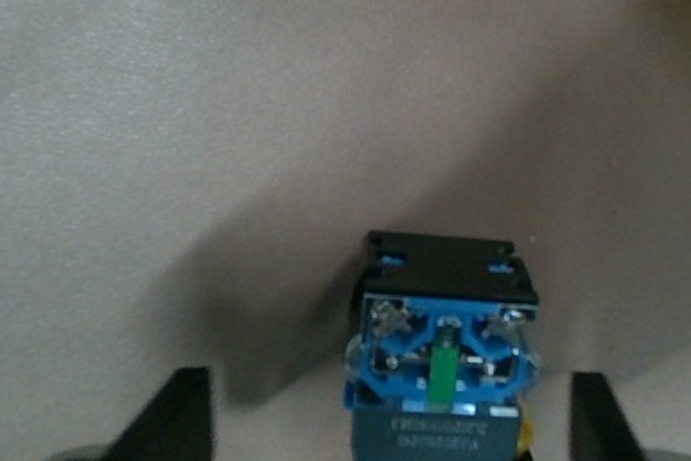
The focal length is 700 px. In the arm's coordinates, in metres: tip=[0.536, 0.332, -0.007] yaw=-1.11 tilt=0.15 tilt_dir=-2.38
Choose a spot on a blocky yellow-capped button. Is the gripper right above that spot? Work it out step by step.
Blocky yellow-capped button: at (440, 382)
Where the gripper would land: (398, 395)
Gap right in the image ≈ 0.008 m
Gap up in the image ≈ 0.024 m
Image right, in the arm's axes = (cos(yaw), sin(yaw)) = (cos(-1.11), sin(-1.11)) = (0.445, -0.896)
Image up, in the arm's axes = (-sin(yaw), cos(yaw)) = (0.896, 0.445)
Move = gap right × image right + gap up × image up = 0.008 × (0.445, -0.896) + 0.024 × (0.896, 0.445) = (0.025, 0.004) m
New position = tip + move = (0.536, 0.332) + (0.025, 0.004) = (0.561, 0.336) m
Distance to move = √(0.025² + 0.004²) = 0.025 m
Lined up (within 0.02 m)? 0.025 ≥ 0.02, so no
